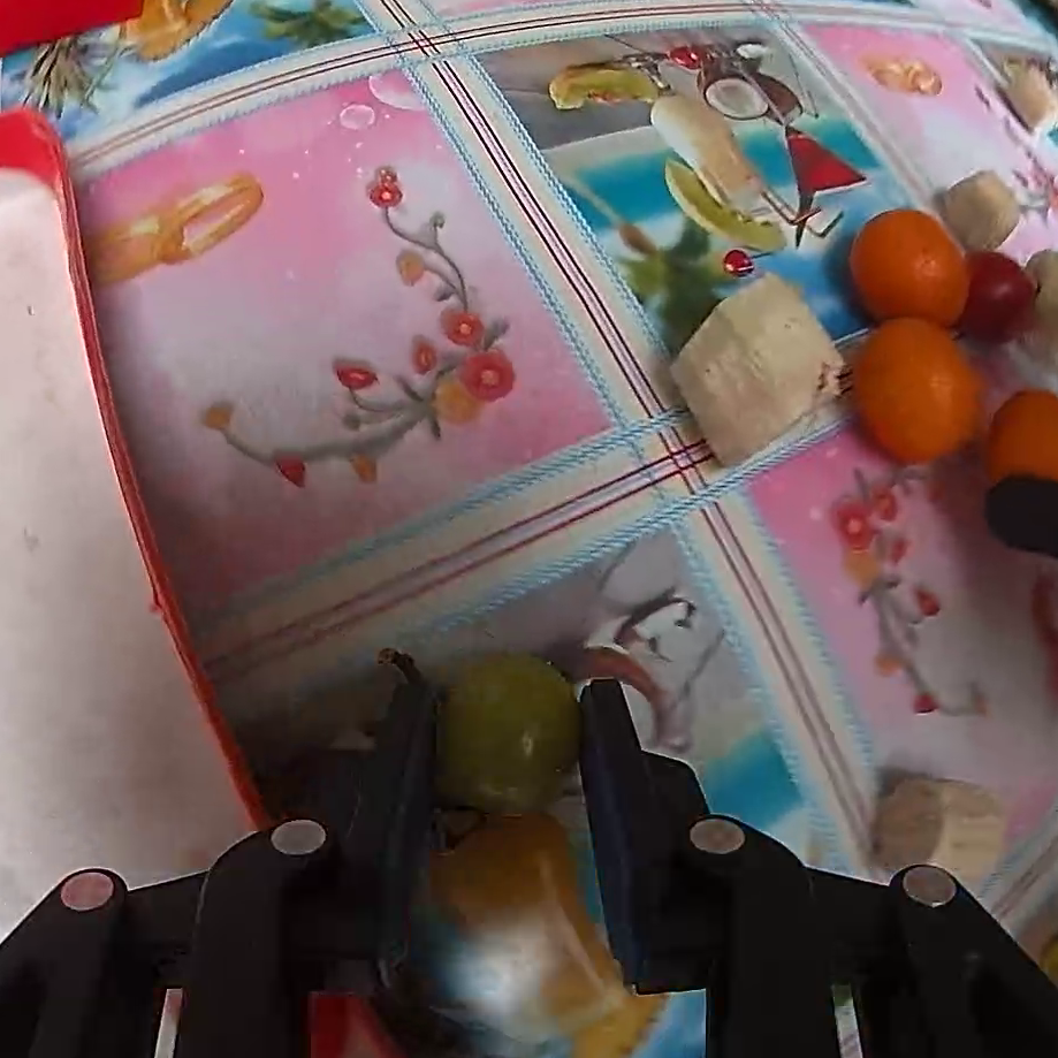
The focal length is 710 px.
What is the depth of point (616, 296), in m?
0.166
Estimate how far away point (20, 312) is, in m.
0.139
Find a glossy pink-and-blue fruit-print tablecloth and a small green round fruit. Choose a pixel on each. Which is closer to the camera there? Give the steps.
Glossy pink-and-blue fruit-print tablecloth: pixel (368, 317), depth ≈ 15.6 cm
Small green round fruit: pixel (507, 731), depth ≈ 11.0 cm
Compare the depths: 11.0 < 15.6
Closer: small green round fruit
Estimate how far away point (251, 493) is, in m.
0.141
